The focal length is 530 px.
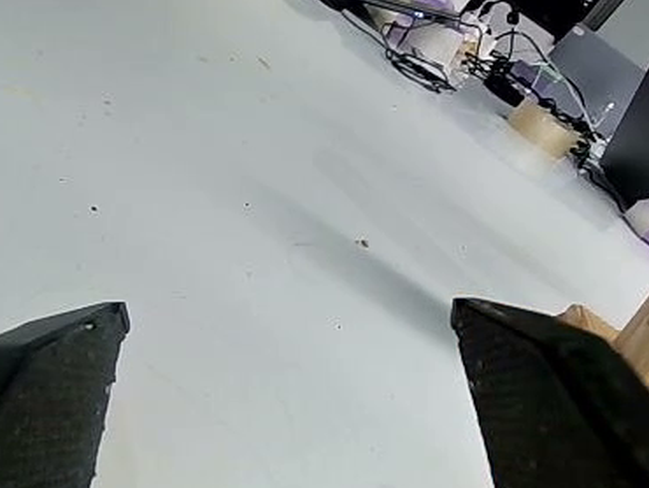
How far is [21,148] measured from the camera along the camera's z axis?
0.174m

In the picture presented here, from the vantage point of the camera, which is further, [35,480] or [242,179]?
[242,179]

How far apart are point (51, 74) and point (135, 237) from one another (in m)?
0.095

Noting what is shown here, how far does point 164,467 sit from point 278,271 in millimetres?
100

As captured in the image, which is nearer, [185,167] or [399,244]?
[185,167]

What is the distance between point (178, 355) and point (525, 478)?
0.099 meters

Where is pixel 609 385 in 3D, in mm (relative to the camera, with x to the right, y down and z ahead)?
(34, 17, 66)

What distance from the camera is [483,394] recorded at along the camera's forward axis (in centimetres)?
9.3

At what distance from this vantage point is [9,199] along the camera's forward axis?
0.503 feet

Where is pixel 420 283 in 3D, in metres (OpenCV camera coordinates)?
(0.047, 0.020, 0.271)

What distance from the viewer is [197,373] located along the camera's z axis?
0.145 m

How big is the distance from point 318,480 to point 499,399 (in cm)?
7.4

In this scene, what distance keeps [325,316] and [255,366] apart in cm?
4.7

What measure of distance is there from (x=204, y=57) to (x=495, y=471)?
31.0 centimetres

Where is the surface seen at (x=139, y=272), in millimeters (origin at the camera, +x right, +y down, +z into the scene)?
(-58, 9, 162)

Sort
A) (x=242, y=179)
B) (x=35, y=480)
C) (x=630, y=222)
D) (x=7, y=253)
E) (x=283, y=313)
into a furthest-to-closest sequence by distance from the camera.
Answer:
1. (x=630, y=222)
2. (x=242, y=179)
3. (x=283, y=313)
4. (x=7, y=253)
5. (x=35, y=480)

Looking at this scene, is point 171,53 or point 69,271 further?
point 171,53

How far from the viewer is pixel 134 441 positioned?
11.9 cm

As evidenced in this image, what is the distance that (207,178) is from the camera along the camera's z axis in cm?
22.9

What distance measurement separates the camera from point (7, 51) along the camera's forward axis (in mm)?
211

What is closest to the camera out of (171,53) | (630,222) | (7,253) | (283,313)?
(7,253)

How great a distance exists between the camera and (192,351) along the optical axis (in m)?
0.150

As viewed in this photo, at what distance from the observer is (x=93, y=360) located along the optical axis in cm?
8.2
